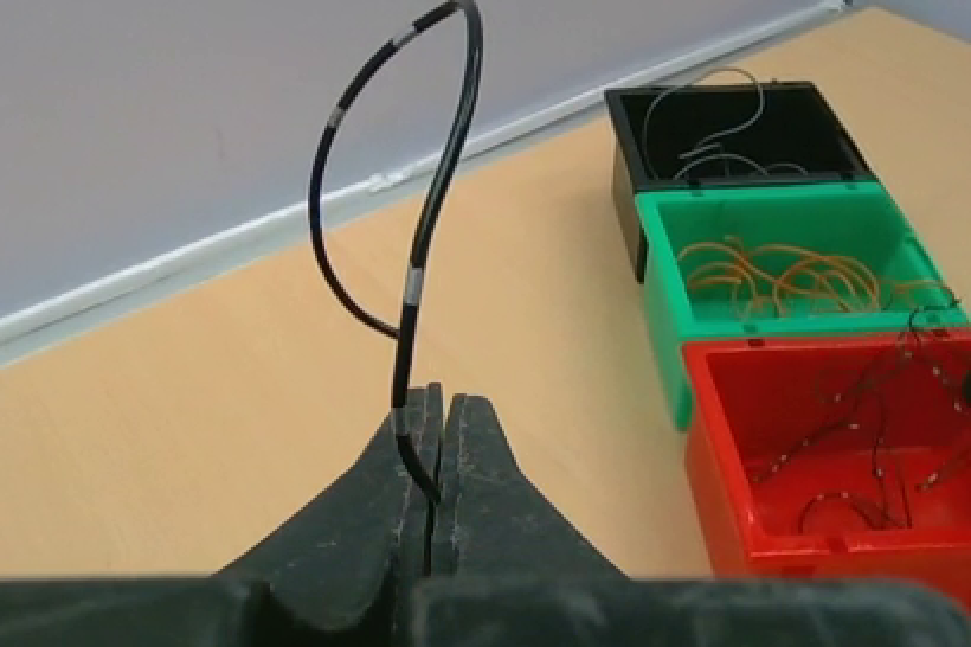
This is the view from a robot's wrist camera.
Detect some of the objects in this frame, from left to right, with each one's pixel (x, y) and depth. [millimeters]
black plastic bin: [699, 136]; 628 mm
green plastic bin: [863, 221]; 545 mm

